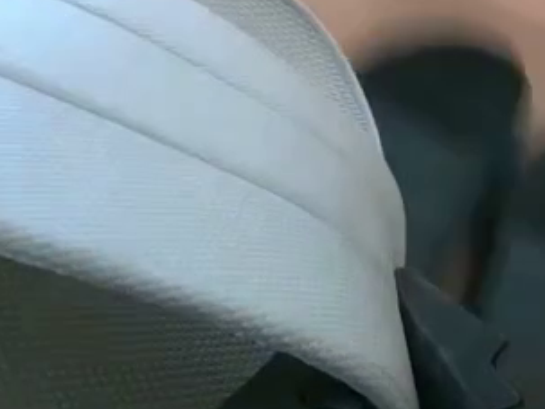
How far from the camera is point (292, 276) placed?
73 mm

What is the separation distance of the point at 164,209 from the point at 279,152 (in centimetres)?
2.3

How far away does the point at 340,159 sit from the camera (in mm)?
97

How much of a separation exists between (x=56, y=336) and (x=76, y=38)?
0.196 feet

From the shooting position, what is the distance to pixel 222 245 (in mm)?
71

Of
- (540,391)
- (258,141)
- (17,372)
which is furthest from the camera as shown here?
(17,372)

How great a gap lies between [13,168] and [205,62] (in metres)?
0.034

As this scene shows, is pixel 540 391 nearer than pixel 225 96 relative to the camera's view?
Yes

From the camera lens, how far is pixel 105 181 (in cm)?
6.9

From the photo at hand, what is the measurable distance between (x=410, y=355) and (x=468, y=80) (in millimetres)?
210

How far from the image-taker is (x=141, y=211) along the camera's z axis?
6.8 centimetres

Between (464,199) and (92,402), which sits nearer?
(92,402)

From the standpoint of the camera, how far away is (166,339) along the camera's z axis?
11.3 centimetres

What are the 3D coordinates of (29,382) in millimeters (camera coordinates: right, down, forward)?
(-46, 34, 116)

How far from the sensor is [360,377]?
0.213 ft

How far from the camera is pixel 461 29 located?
0.950 ft

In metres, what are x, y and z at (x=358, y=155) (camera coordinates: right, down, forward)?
(0.016, -0.009, 0.103)

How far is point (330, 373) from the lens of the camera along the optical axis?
0.065m

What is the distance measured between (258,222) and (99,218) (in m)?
0.020

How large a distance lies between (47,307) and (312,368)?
0.216 ft

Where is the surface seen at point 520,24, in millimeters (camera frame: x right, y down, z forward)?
(126, -91, 282)

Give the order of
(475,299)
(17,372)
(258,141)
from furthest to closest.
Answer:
(475,299) → (17,372) → (258,141)

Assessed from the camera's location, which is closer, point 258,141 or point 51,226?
point 51,226
